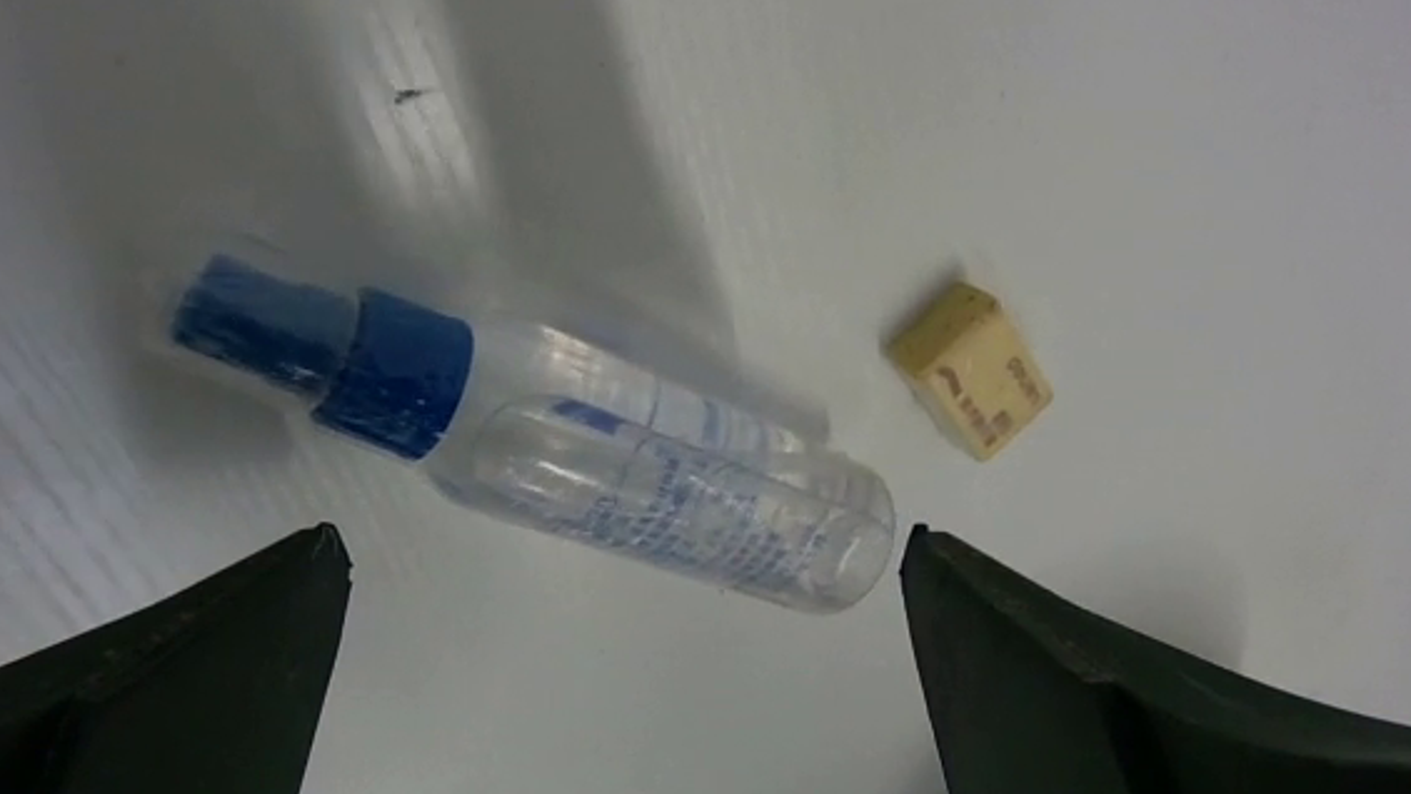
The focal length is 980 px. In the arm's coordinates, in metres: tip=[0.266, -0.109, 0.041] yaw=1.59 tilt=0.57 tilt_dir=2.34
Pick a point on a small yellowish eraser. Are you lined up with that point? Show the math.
Small yellowish eraser: pixel (962, 355)
Spot straight below the gripper: (587, 510)
Offset right in the image ≈ 0.084 m
Offset up in the image ≈ 0.007 m
Image right, in the arm's axes = (cos(yaw), sin(yaw)) = (cos(1.59), sin(1.59)) = (-0.019, 1.000)
Image up, in the arm's axes = (-sin(yaw), cos(yaw)) = (-1.000, -0.019)
Move = offset right * image right + offset up * image up = 0.084 * (-0.019, 1.000) + 0.007 * (-1.000, -0.019) = (-0.009, 0.084) m
Goal = tip + move = (0.266, -0.109) + (-0.009, 0.084) = (0.257, -0.025) m
Length of the move = sqrt((-0.009)^2 + 0.084^2) = 0.084 m
Lined up (within 0.02 m)? 0.084 >= 0.02, so no
